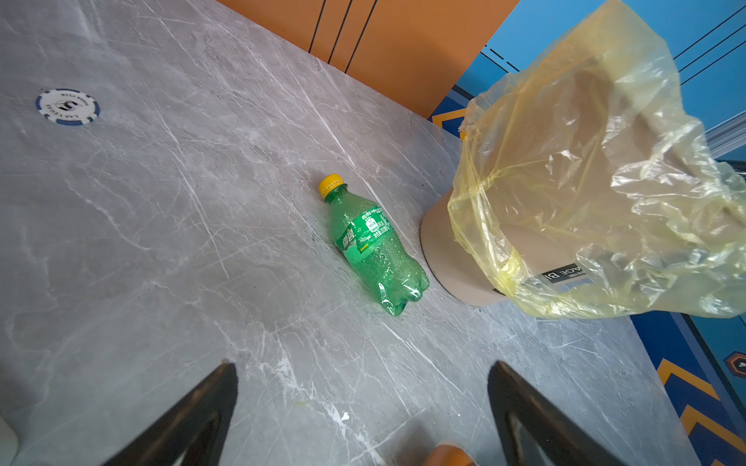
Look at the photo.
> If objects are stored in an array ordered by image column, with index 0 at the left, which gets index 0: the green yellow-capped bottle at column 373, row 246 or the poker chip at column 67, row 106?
the poker chip
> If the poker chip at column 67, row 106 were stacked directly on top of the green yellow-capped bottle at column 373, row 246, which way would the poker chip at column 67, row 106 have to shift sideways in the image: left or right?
right
